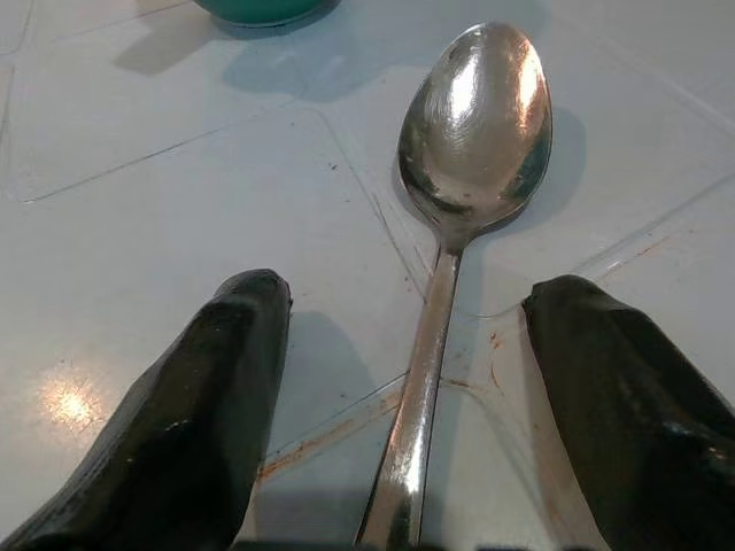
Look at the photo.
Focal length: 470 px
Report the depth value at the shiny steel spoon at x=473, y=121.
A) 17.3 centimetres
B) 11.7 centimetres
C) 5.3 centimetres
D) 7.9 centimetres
B
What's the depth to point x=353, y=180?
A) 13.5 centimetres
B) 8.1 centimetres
A
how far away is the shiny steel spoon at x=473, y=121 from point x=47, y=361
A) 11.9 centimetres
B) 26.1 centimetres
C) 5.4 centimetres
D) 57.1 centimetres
A
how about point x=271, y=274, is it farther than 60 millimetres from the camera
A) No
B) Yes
B
